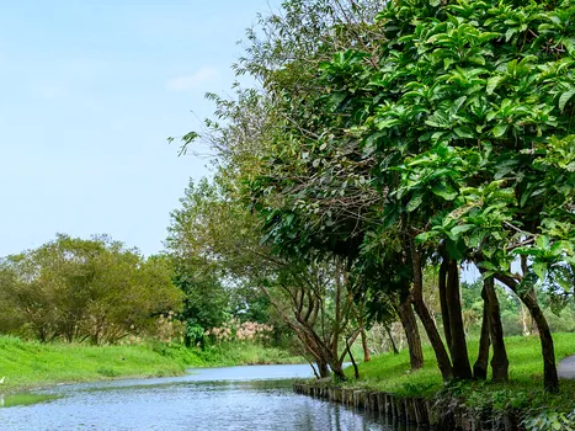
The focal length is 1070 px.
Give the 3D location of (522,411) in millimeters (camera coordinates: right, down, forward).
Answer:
(3819, 3195, 17876)

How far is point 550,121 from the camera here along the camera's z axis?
12.3m

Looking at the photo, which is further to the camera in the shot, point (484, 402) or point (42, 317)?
point (42, 317)

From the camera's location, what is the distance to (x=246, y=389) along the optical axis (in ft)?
146

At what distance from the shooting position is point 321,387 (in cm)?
3760

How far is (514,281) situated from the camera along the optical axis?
17913mm

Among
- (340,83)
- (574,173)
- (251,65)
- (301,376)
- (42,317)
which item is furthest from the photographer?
(42,317)

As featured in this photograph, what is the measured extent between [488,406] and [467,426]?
1.24 meters

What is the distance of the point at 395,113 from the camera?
13.5 meters

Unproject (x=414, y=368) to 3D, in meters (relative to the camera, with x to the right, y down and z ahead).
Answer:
(3.79, 4.60, 32.74)

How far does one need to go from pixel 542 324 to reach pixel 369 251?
3251 millimetres

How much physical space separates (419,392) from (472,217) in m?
13.9

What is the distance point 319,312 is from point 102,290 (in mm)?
30765

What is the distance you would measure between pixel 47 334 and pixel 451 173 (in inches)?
2342

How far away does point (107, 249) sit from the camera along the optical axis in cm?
7032

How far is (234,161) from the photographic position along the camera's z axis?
24.6 m

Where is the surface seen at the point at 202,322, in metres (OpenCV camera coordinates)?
(-6.26, 7.81, 78.86)

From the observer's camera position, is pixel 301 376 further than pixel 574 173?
Yes

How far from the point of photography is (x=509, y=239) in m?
12.4

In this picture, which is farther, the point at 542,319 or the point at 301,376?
the point at 301,376

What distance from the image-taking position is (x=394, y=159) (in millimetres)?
14678

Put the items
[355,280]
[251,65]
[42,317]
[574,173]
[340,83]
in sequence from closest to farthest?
[574,173] < [340,83] < [251,65] < [355,280] < [42,317]

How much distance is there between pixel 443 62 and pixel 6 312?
56.6 meters
